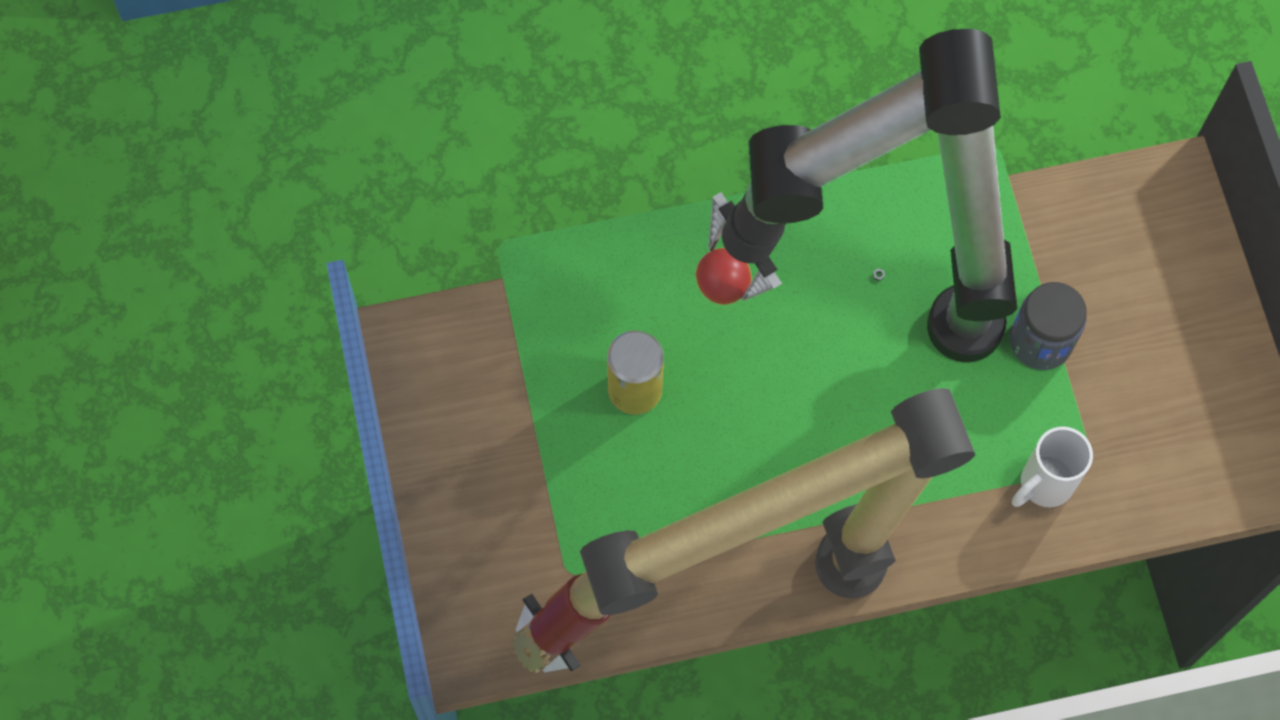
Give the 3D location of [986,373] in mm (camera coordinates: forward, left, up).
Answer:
(2775, -425, -17)

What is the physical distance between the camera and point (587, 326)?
2793 millimetres

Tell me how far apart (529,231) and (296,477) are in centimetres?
55.7

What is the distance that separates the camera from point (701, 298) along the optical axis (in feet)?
9.208

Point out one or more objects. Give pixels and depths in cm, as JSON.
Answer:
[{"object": "can", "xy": [635, 372], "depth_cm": 264.2}, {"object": "jar", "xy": [1048, 326], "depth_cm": 268.2}]

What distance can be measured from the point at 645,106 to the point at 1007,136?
608 mm

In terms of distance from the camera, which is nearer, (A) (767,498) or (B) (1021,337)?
(A) (767,498)

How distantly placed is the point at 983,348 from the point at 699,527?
0.576 m

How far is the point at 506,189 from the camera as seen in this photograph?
3747mm

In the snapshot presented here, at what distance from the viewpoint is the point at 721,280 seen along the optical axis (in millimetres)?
2566

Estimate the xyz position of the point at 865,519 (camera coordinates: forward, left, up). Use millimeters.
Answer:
(2475, -247, -174)

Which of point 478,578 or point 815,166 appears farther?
point 478,578

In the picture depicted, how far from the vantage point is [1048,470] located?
107.40 inches

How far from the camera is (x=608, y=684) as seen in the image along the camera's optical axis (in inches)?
136.25

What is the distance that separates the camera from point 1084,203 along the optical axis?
285.6 centimetres

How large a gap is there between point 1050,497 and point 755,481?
350 millimetres

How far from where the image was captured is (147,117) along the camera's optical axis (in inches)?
149.15

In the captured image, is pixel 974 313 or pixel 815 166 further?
pixel 974 313
